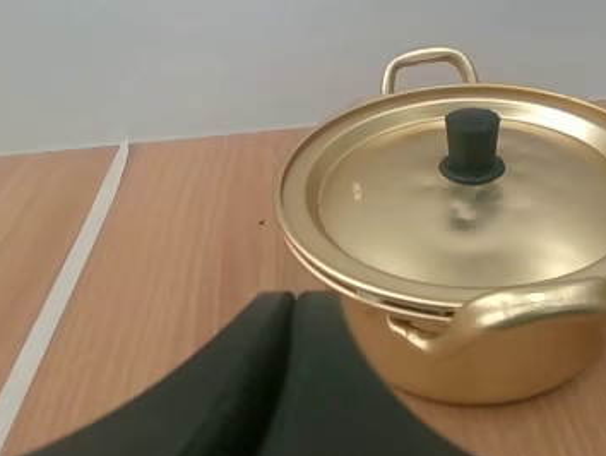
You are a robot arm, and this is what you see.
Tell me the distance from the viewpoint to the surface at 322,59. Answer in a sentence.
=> The surface at 322,59 is at a depth of 46.3 centimetres.
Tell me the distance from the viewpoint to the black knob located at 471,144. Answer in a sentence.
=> Along the camera's viewing axis, the black knob located at 471,144 is 26.6 centimetres out.
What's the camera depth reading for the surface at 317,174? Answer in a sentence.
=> Seen from the camera, the surface at 317,174 lies at a depth of 30.8 centimetres.
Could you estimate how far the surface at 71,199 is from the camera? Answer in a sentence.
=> The camera is separated from the surface at 71,199 by 45.3 centimetres.
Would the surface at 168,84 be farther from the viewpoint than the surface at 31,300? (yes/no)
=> yes
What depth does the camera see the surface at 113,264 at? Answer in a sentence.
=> The depth of the surface at 113,264 is 38.9 centimetres.
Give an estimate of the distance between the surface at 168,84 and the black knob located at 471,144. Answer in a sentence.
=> The segment joining the surface at 168,84 and the black knob located at 471,144 has a length of 27.6 centimetres.
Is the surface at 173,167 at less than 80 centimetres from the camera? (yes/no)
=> yes
